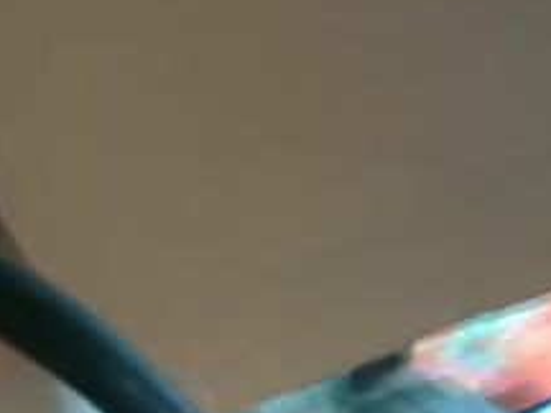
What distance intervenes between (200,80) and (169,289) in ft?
0.784

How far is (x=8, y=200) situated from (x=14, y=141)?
68 millimetres

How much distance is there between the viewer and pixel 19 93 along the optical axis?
0.870 m

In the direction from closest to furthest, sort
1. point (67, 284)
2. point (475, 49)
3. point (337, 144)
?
point (475, 49)
point (337, 144)
point (67, 284)

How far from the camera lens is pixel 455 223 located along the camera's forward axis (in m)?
0.848

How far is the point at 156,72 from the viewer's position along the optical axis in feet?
2.759

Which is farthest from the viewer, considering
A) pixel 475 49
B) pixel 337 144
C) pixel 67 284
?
pixel 67 284

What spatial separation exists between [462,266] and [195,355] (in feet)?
1.044

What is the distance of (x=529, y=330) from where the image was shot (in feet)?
7.747

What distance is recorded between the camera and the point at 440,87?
0.804m

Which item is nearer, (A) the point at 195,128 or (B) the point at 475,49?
(B) the point at 475,49

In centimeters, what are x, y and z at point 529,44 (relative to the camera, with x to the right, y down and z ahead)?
(24.4, -15.5, 77.7)

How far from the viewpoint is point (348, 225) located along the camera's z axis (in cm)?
86.7

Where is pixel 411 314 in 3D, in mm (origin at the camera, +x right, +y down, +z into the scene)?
(149, 117, 891)

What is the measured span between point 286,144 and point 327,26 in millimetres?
127

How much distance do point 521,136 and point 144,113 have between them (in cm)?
38.3

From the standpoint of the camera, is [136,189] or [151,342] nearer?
[136,189]

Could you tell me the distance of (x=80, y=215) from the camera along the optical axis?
0.909 m

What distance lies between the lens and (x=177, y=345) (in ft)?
3.113

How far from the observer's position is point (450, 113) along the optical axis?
811 mm

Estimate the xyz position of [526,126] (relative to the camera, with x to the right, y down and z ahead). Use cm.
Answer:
(24.9, -8.0, 80.4)

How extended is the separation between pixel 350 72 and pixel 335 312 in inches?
10.42
